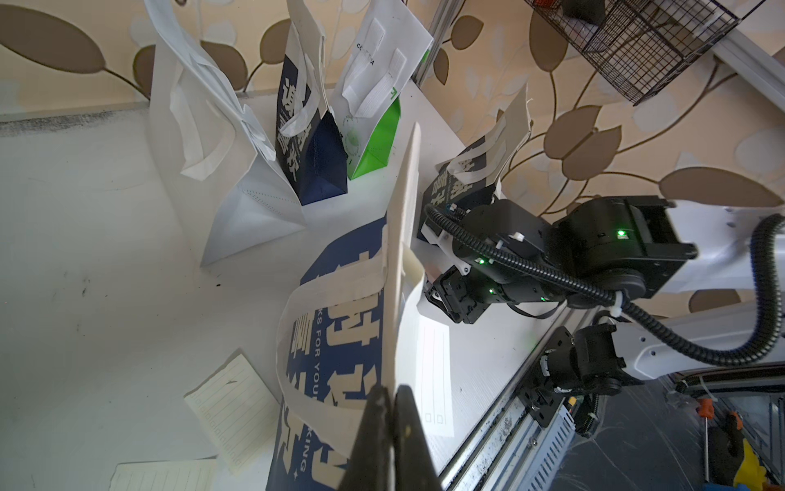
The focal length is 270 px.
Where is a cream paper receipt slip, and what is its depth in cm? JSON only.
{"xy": [233, 403], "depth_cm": 32.6}
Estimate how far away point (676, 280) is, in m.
0.22
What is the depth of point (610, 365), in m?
0.40
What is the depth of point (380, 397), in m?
0.09
